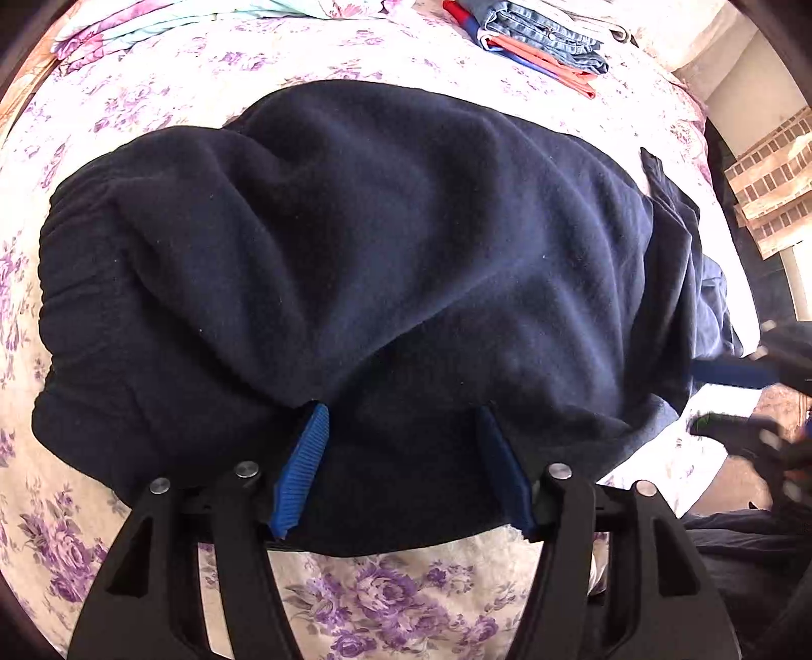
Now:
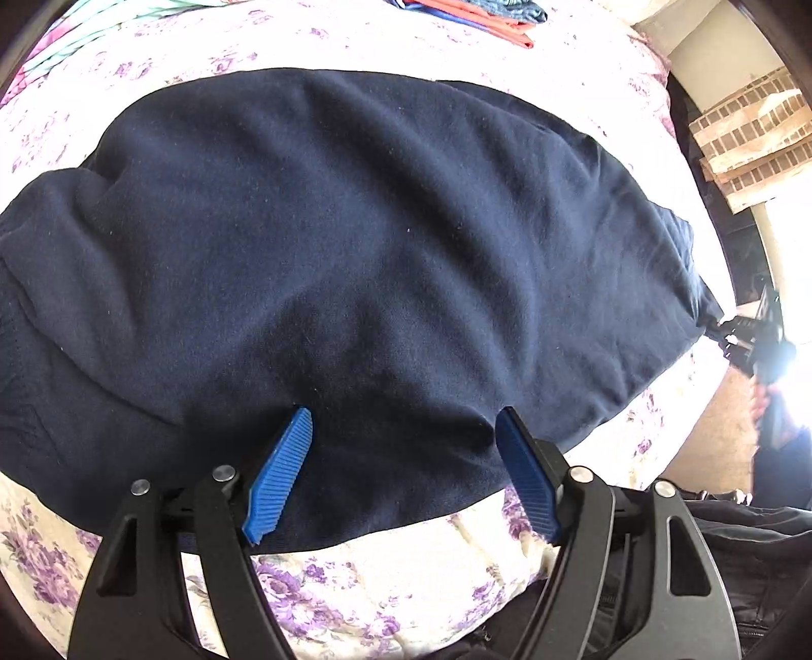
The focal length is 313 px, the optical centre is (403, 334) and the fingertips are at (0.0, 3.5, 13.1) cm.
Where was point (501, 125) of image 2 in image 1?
[611, 182]
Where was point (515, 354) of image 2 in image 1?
[612, 368]
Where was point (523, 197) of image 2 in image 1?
[619, 244]
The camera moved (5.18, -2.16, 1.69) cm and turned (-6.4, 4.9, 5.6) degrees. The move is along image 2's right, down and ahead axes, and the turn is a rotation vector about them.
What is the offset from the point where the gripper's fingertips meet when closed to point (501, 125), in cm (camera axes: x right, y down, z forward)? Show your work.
In image 1: (611, 182)
Lens distortion: too large to triangulate
Depth by eye ≈ 13.7 cm
Right of the camera ≈ 5.3 cm
Down from the camera ≈ -11.4 cm
Offset = (right, down, depth) − fingertips = (5.3, -11.4, 13.7) − (0.0, 3.5, 13.1) = (5.3, -14.9, 0.6) cm
If I closed now, would that point be between the fingertips? no
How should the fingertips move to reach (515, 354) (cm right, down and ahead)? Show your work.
In image 1: (612, 368)
Lens distortion: too large to triangulate
Depth by eye ≈ 13.7 cm
Right of the camera ≈ 5.2 cm
Down from the camera ≈ 0.9 cm
Offset = (right, down, depth) − fingertips = (5.2, 0.9, 13.7) − (0.0, 3.5, 13.1) = (5.2, -2.6, 0.6) cm
If I closed now, would that point be between the fingertips? no
